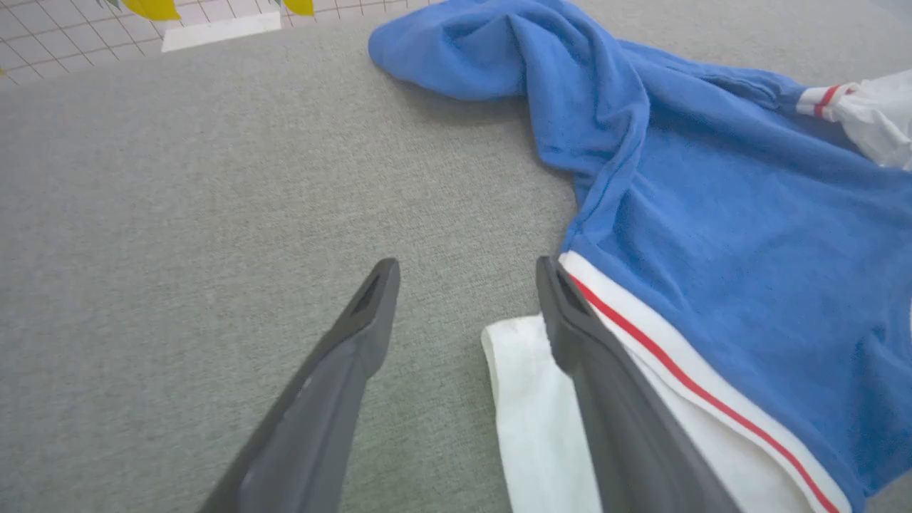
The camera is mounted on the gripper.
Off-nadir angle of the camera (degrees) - 26°
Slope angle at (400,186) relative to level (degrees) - 0°
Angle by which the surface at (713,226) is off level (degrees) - 9°
